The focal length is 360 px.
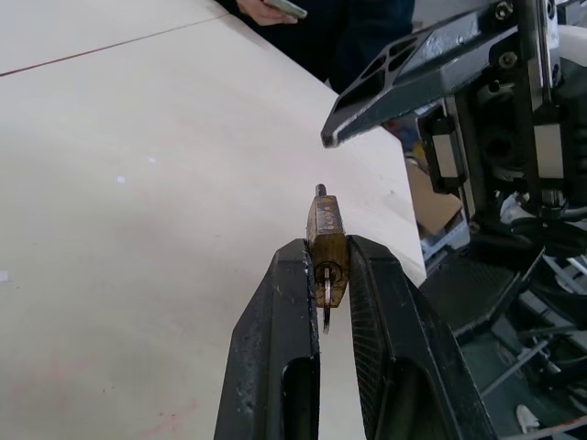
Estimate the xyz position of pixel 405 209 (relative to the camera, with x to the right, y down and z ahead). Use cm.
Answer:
(14.0, -1.5, 45.5)

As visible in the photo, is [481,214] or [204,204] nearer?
[481,214]

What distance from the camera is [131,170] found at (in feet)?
0.74

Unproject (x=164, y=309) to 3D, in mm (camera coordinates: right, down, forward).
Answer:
(-64, 43, 178)

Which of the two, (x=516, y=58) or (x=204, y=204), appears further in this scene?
(x=204, y=204)

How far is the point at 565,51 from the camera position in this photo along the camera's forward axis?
116mm

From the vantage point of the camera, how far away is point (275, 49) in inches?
22.76

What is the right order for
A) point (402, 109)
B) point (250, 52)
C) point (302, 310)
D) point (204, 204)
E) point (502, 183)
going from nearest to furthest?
1. point (302, 310)
2. point (402, 109)
3. point (502, 183)
4. point (204, 204)
5. point (250, 52)

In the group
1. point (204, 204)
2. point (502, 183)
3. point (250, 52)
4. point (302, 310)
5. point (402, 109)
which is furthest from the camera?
point (250, 52)

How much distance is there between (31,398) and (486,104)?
18.9cm

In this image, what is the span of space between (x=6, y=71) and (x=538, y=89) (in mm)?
281

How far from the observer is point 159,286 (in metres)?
0.18

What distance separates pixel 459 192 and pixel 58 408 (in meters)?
0.17

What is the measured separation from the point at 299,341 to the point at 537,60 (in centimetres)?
10.9

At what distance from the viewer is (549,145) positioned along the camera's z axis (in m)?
0.12

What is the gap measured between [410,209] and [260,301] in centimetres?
42.3

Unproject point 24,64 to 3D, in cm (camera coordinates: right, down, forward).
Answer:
(-17.6, -10.3, 23.3)

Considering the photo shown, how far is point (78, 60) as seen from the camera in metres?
0.27

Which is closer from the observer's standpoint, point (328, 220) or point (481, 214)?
point (328, 220)

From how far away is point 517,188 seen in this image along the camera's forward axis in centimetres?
13.8

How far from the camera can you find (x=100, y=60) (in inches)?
11.17

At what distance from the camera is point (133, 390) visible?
0.15 metres
